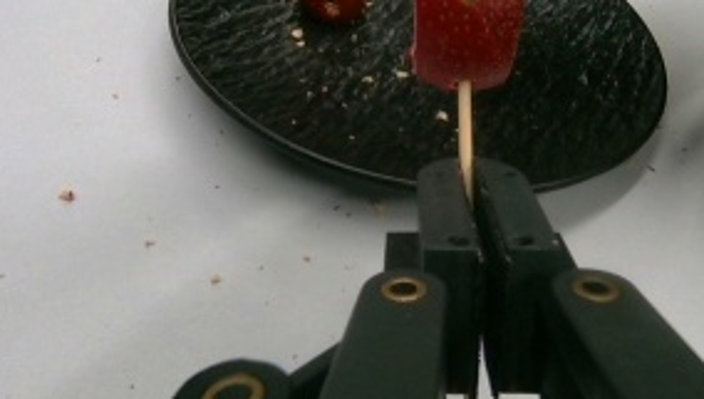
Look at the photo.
Where along the depth axis is the black round plate at (578,112), counting from the camera in cm? Use a full sentence.
Relative to the camera, the black round plate at (578,112) sits at a depth of 20.3 centimetres.
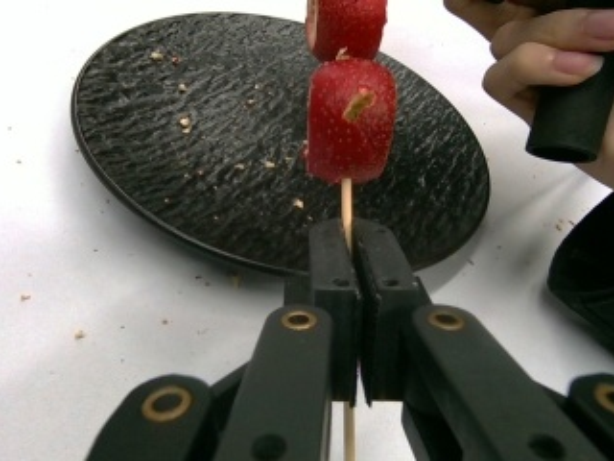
Where along the depth axis is the black round plate at (213,145), counting from the camera in cm? Use a full sentence.
Relative to the camera, the black round plate at (213,145) sits at a depth of 19.8 centimetres.
